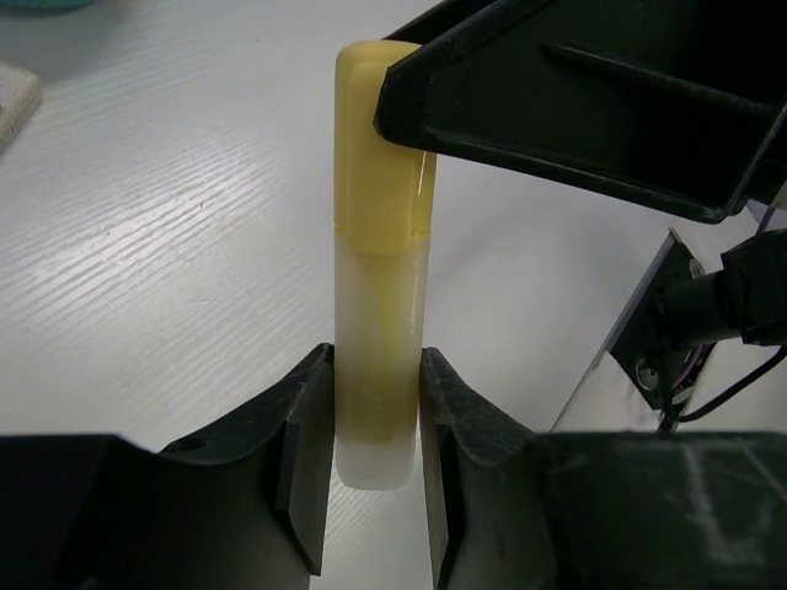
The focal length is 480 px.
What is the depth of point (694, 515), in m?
0.031
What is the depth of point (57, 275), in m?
0.226
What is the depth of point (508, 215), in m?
0.401
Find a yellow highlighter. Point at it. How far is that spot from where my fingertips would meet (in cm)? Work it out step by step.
Where the fingertips would meet: pixel (378, 354), depth ≈ 14.9 cm
Yellow highlighter: pixel (384, 181), depth ≈ 10.6 cm
Ahead = object depth - fingertip depth = 10.6 - 14.9 = -4.3 cm
Right of the fingertips ≈ 0.3 cm
Down from the fingertips ≈ -4.3 cm
Total distance = √(ahead² + right² + down²) = √((-4.3)² + 0.3² + (-4.3)²) = 6.1 cm
